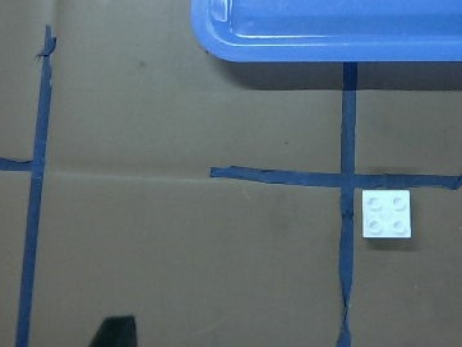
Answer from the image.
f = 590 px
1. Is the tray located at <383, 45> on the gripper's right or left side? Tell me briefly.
For alignment with the tray located at <383, 45>, the direction of travel is right.
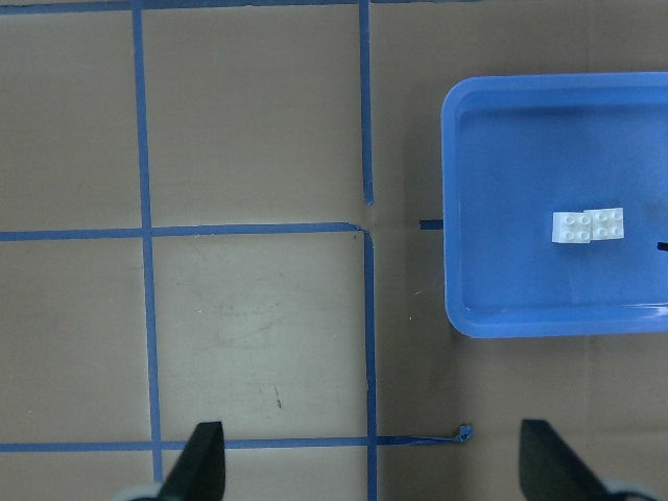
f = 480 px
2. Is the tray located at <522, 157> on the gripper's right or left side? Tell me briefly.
For alignment with the tray located at <522, 157>, the direction of travel is right.
